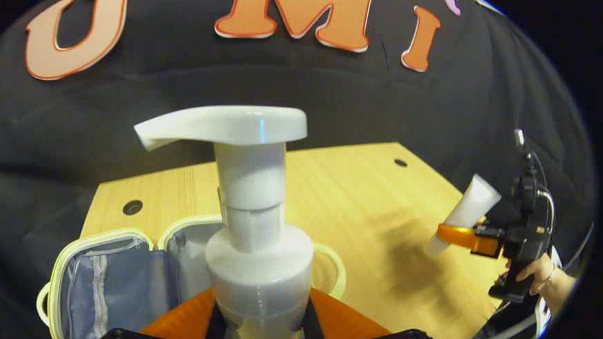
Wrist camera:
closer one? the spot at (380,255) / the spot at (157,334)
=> spot at (157,334)
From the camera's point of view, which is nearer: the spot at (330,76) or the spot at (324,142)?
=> spot at (330,76)
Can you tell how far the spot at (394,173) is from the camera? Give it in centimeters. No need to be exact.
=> 76
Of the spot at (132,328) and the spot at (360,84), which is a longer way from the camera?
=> spot at (360,84)
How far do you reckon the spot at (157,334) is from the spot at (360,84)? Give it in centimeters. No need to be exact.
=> 71
